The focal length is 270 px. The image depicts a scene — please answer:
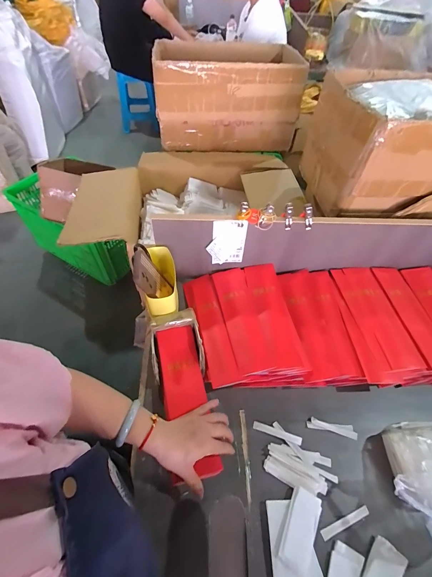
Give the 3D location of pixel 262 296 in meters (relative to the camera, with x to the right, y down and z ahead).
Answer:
(0.109, 0.020, 0.644)

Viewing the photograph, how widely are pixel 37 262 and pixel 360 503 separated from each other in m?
1.738

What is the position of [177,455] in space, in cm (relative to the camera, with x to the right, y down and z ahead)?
(-5.8, 25.2, 41.3)

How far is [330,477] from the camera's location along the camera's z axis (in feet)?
1.608

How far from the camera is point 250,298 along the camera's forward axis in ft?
2.107

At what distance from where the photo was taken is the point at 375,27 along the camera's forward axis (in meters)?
1.727

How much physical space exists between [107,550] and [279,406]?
1.277 ft

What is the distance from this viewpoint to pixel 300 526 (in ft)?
1.429

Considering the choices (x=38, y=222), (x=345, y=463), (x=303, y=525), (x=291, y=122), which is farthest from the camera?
(x=38, y=222)

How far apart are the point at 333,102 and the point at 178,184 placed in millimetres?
530

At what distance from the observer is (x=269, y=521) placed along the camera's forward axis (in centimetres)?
43.4

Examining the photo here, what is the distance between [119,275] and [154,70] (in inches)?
33.78

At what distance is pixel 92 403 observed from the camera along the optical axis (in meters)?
0.408

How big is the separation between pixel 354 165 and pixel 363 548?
69.3 centimetres

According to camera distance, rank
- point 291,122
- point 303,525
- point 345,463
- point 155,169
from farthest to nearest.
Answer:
1. point 291,122
2. point 155,169
3. point 345,463
4. point 303,525

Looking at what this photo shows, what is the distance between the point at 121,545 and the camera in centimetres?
26.3

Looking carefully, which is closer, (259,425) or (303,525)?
(303,525)

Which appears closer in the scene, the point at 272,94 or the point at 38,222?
the point at 272,94

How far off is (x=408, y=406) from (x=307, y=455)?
261mm

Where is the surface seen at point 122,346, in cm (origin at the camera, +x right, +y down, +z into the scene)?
(-44.5, 27.8, 130.6)

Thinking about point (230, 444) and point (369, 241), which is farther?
point (369, 241)

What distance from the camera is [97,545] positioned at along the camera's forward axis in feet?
0.778

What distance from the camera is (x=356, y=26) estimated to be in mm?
1767
